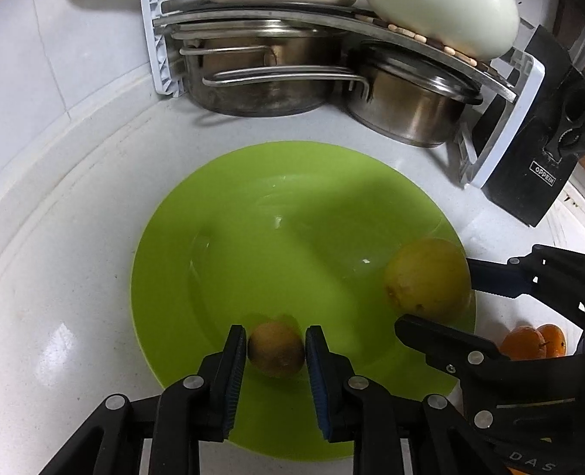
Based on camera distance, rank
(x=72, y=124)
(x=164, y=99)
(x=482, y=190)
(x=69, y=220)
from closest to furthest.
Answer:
(x=69, y=220) < (x=72, y=124) < (x=482, y=190) < (x=164, y=99)

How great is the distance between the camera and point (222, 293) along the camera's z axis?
0.481ft

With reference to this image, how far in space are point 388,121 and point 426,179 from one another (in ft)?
0.256

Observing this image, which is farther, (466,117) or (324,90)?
(466,117)

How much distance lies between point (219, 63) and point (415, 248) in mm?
238

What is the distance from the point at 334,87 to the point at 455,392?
1.194 ft

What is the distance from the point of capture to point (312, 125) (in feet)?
0.902

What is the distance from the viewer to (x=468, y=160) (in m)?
0.236

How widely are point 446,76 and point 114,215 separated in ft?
1.129

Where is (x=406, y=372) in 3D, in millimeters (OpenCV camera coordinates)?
(63, 71, 120)

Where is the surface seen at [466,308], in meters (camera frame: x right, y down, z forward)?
(0.092, 0.034, 0.113)

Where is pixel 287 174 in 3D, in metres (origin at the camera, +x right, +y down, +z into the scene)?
(-0.003, -0.050, 0.203)

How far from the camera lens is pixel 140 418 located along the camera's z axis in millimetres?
55

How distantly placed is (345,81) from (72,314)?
352mm

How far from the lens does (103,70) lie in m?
0.206

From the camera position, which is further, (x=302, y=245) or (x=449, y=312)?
(x=302, y=245)

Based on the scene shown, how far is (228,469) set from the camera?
0.305 ft

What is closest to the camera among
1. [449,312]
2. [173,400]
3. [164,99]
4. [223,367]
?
[173,400]

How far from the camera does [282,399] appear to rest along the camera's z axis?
0.358ft

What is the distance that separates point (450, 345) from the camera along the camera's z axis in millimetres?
91

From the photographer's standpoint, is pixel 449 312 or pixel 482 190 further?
pixel 482 190

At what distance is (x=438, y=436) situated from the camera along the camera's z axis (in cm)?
4.8

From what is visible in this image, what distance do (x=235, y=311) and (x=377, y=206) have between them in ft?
0.421
